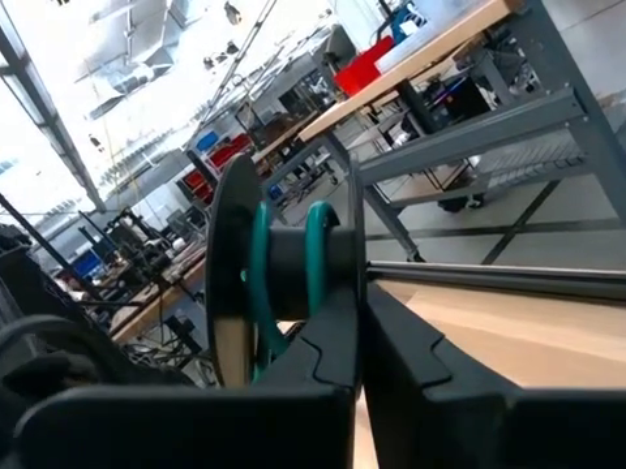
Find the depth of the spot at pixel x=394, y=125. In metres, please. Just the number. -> 2.46
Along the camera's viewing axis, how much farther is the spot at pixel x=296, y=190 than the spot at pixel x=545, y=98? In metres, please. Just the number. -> 4.23
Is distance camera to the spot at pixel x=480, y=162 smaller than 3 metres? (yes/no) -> yes
